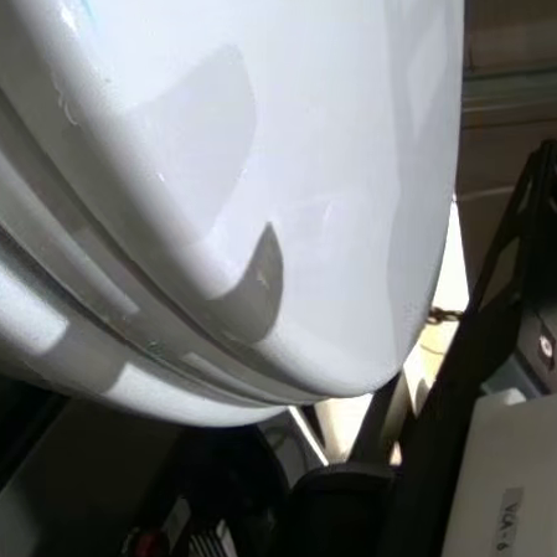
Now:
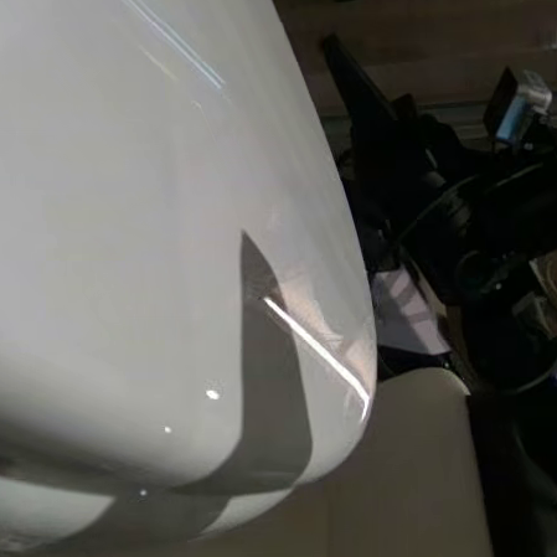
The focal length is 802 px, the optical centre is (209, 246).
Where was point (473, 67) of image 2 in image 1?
out of view
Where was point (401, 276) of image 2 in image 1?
out of view
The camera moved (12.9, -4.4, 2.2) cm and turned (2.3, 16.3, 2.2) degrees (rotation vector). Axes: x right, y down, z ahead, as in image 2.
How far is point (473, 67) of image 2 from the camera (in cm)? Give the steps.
In image 1: out of view, so can't triangulate
Estimated depth ≈ 152.9 cm
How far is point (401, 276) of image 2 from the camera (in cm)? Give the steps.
In image 1: out of view, so can't triangulate
Estimated depth ≈ 53.3 cm
